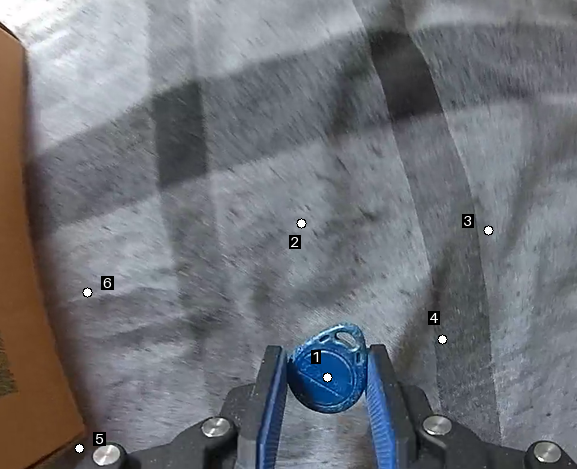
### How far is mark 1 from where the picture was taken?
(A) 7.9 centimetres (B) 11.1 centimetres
B

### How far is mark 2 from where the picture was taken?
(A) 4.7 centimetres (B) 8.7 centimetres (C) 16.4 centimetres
C

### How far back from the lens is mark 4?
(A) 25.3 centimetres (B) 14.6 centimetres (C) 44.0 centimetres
B

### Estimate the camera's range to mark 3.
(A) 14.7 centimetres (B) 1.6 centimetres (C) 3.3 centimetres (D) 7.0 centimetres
A

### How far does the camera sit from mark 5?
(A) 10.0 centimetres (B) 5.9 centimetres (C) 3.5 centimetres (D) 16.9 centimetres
D

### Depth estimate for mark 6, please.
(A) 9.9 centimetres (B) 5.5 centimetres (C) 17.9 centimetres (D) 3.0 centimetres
C

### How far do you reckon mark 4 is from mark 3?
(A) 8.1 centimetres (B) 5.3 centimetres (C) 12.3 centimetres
B

